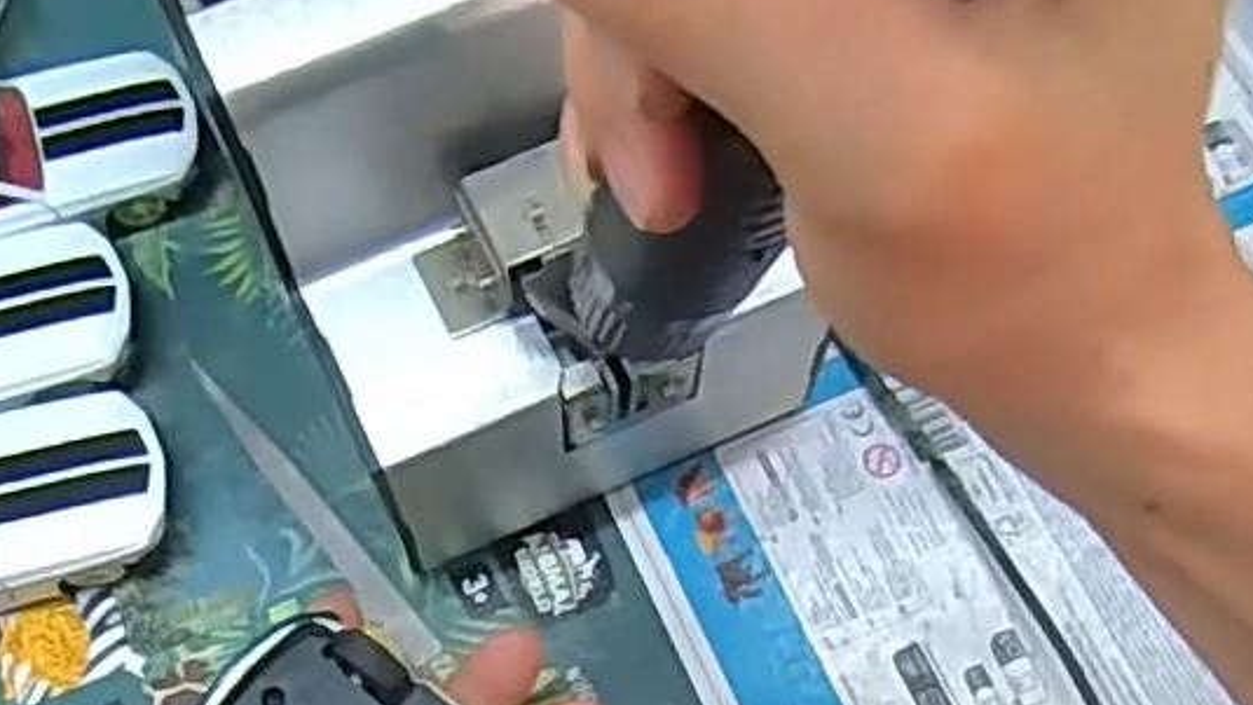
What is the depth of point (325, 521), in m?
0.377
